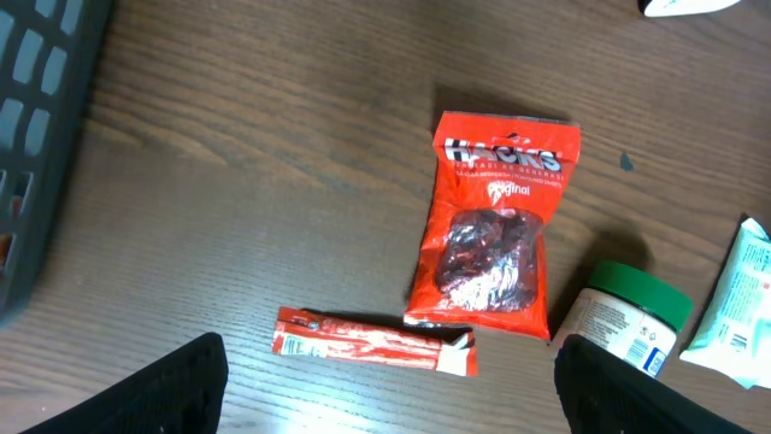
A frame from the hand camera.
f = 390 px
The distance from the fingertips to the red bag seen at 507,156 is 0.216 m.
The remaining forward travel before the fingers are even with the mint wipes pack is 0.173 m.
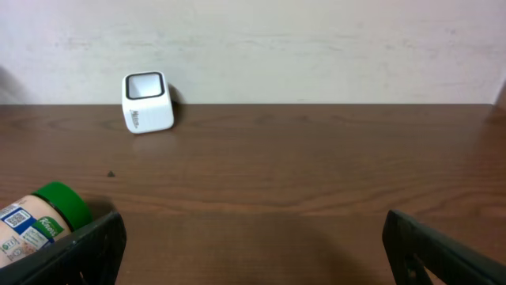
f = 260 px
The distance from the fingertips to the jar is 0.244 m.
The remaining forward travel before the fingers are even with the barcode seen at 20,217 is 0.104 m.
